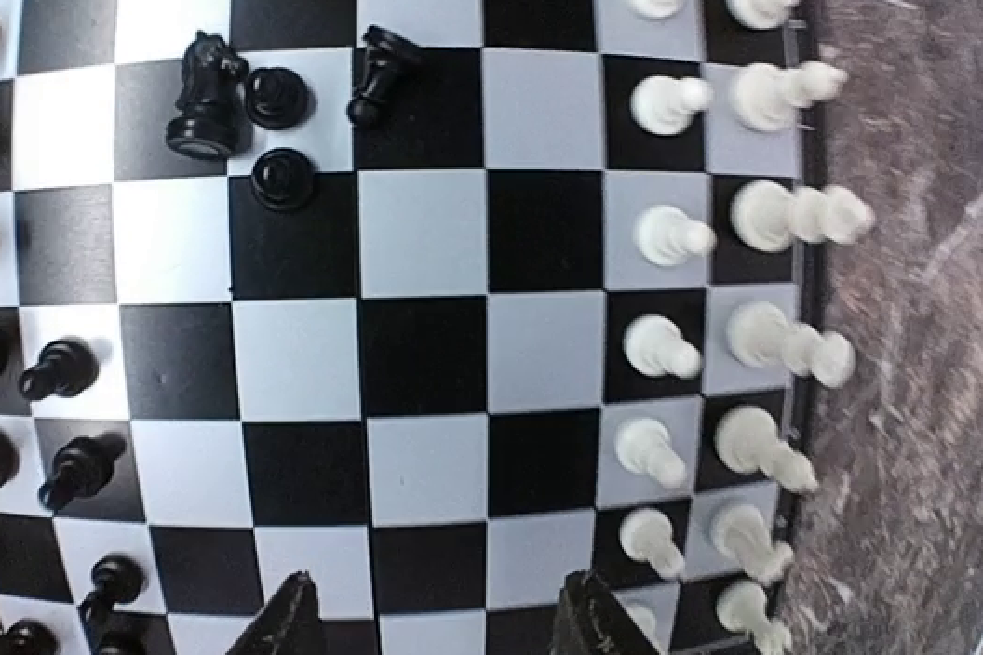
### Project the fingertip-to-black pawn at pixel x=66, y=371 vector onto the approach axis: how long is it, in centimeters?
6 centimeters

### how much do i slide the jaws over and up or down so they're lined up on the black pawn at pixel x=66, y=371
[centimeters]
Left: 10 centimeters, up: 0 centimeters

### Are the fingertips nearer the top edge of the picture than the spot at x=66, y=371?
No

